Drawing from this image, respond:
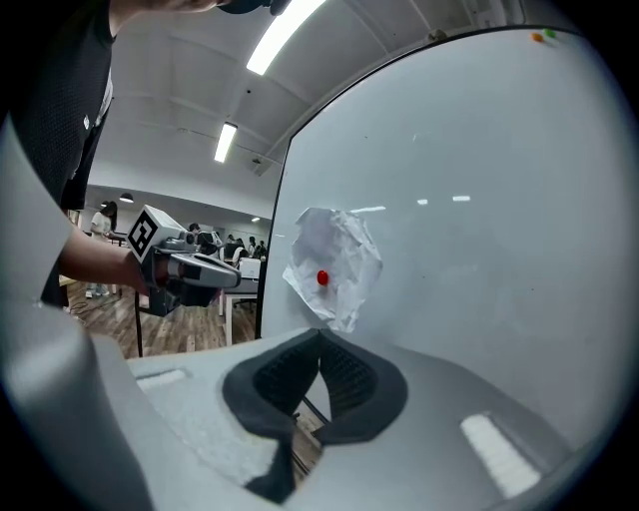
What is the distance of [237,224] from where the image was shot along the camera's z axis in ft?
14.936

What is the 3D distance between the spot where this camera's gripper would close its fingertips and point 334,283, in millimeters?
174

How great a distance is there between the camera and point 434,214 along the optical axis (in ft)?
0.534

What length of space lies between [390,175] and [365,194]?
5.4 cm

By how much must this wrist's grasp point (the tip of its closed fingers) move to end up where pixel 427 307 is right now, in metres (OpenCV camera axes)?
(0.138, 0.013, 0.050)

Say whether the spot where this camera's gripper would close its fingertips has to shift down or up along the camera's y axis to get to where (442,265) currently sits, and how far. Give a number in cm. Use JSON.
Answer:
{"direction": "up", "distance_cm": 3.9}

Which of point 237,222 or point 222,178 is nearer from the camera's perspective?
point 222,178

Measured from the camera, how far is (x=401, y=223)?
0.649 feet

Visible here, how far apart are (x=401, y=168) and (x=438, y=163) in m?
0.057

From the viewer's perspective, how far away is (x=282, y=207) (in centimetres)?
53.7

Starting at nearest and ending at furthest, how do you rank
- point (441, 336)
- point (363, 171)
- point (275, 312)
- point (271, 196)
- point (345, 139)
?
point (441, 336)
point (363, 171)
point (345, 139)
point (275, 312)
point (271, 196)

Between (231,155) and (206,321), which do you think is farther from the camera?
(231,155)

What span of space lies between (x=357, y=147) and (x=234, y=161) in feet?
15.183

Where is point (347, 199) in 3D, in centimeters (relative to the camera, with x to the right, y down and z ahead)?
(5.4, -10.9, 28.6)

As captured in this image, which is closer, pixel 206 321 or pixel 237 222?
pixel 206 321

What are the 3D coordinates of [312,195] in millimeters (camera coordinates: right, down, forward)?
(-23, -160, 391)

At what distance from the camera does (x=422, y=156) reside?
0.575 feet

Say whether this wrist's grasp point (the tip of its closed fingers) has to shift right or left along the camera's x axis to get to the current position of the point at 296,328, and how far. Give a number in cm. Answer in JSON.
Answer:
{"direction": "left", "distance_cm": 5.7}

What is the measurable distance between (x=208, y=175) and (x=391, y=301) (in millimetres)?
4701

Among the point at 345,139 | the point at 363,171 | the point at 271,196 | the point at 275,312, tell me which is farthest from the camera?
the point at 271,196

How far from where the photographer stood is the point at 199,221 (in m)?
4.031

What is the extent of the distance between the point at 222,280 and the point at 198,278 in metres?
0.036

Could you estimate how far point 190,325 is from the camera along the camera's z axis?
1619 millimetres

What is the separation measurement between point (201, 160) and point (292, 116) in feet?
8.446

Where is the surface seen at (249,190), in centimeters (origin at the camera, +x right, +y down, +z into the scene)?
(-207.9, -186.5, 395.7)

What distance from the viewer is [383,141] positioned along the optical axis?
0.756 ft

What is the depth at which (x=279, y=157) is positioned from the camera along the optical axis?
330.6 centimetres
